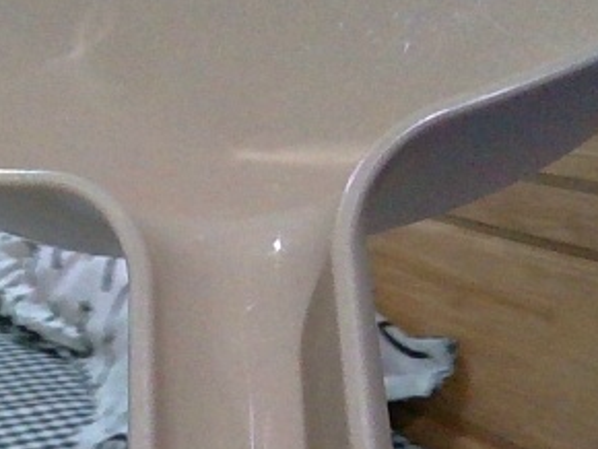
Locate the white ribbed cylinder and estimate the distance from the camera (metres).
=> There isn't a white ribbed cylinder in this view.
Report the depth value at point x=448, y=31.
=> 0.179 meters
Next, the distance between point x=188, y=239 and the beige plastic dustpan at x=219, y=15.
=> 0.092 meters
